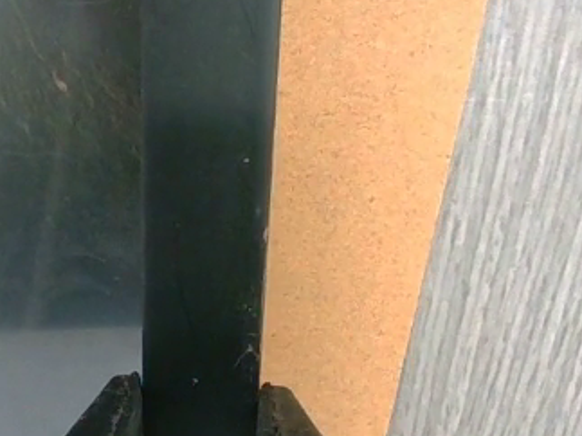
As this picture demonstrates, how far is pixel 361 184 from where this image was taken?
0.539 ft

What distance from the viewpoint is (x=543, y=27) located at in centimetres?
15.9

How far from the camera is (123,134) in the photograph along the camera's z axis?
154mm

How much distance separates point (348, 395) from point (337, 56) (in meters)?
0.074

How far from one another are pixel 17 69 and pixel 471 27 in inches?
3.40

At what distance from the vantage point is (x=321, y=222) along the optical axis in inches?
6.52

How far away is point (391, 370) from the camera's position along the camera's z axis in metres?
0.176

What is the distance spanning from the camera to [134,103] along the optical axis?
0.498 ft

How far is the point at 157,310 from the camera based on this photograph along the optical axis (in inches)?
5.03

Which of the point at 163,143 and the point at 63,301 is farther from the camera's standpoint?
the point at 63,301

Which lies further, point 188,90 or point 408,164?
point 408,164

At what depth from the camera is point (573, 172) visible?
0.168 m

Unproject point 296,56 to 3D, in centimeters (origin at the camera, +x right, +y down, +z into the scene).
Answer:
(0.0, -3.1, 15.6)

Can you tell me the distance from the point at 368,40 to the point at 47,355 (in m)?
0.092

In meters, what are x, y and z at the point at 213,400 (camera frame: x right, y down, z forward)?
(-0.014, 0.032, 0.133)

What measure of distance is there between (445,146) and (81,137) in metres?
0.073

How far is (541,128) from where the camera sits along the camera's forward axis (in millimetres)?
165

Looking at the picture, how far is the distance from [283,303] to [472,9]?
69 millimetres

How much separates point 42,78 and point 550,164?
103 mm

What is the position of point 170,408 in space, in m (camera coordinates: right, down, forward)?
(-0.021, 0.033, 0.132)
